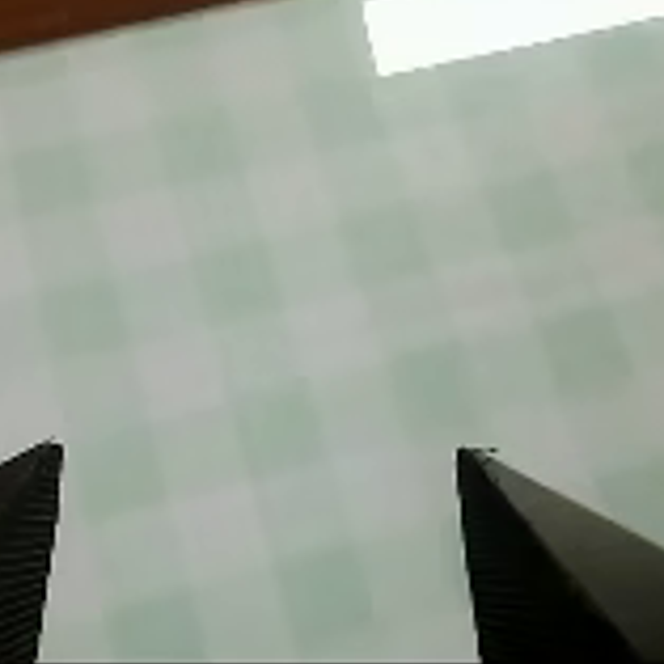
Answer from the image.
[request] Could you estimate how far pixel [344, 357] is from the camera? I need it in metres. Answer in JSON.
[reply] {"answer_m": 0.500}
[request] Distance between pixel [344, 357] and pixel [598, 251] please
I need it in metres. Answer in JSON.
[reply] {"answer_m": 0.144}
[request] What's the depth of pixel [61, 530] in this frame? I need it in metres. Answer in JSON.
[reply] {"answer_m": 0.461}
